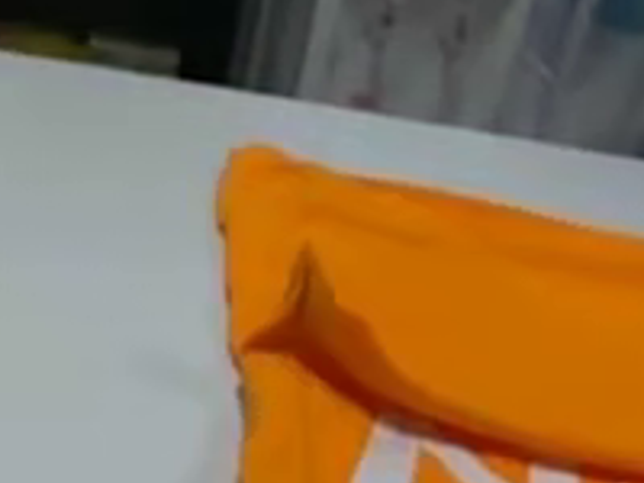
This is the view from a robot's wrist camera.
Which is nearer to us in this shot, the spot at pixel [78, 178] or the spot at pixel [20, 66]? -> the spot at pixel [78, 178]
Which is nearer to us in this shot, the spot at pixel [381, 236] or the spot at pixel [181, 375]? -> the spot at pixel [181, 375]
Which is nearer to us in this shot, the spot at pixel [223, 214] or the spot at pixel [194, 436]? -> the spot at pixel [194, 436]
